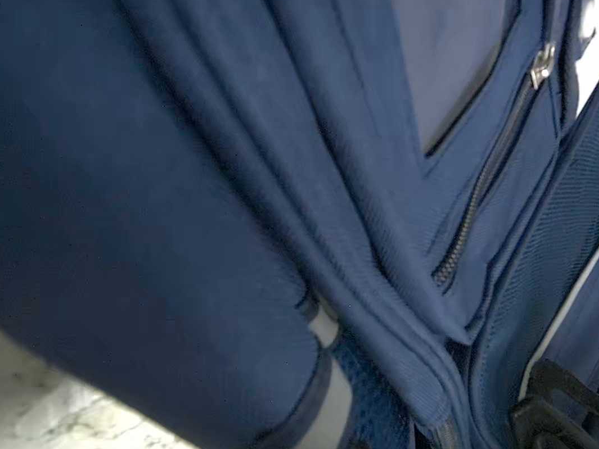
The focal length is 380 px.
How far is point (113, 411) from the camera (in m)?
0.106
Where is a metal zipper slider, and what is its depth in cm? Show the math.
Pixel: (543, 62)
Endpoints: (533, 88), (552, 42)
Span in the image = sqrt((552 - 533)^2 + (88 - 42)^2) = 50 px
Physical span: about 1.8 cm
Depth = focal length * physical span / span in the image = 380 * 1.8 / 50 = 13.7 cm
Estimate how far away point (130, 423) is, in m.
0.109
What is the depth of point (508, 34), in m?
0.118
